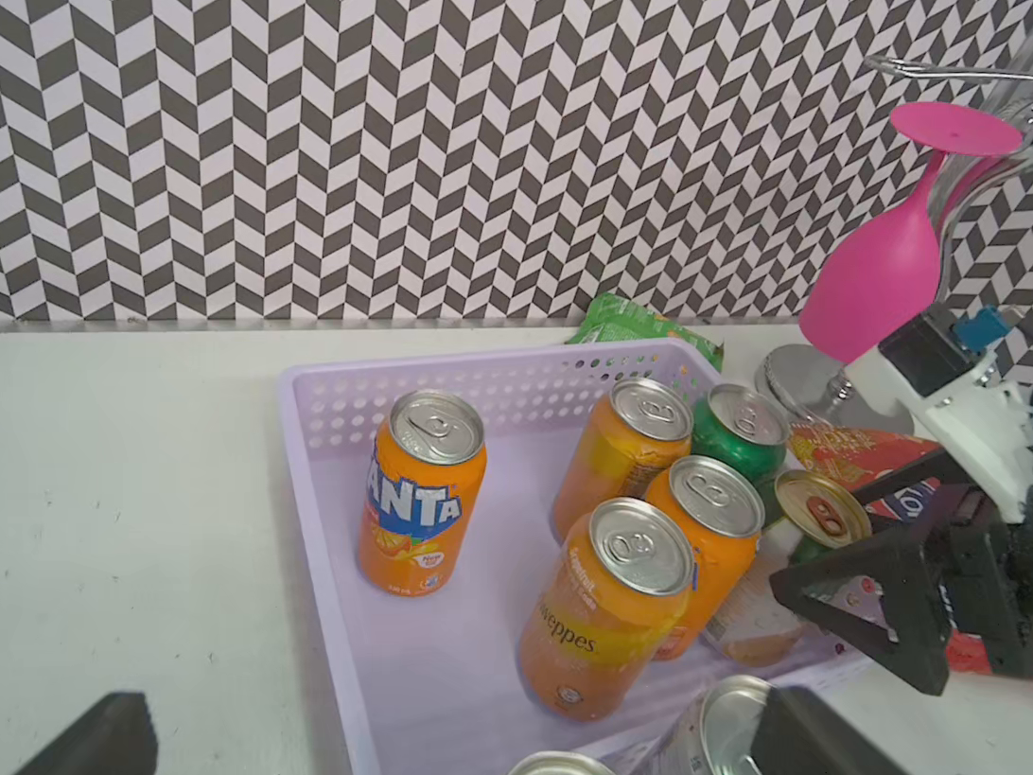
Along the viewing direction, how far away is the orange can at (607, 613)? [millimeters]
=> around 312 millimeters
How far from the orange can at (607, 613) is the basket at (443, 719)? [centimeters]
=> around 11.5 centimeters
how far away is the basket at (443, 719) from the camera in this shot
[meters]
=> around 0.354 meters
